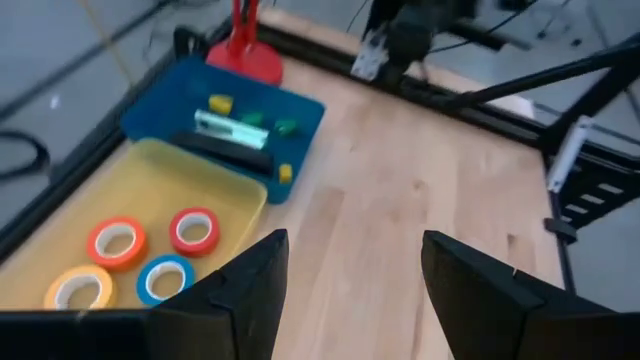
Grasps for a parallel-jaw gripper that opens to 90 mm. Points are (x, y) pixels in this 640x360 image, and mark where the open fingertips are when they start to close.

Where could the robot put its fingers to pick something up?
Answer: [[130, 301], [200, 264]]

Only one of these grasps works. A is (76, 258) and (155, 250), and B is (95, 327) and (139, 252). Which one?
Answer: A

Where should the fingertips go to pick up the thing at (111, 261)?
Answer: [[86, 235], [134, 267]]

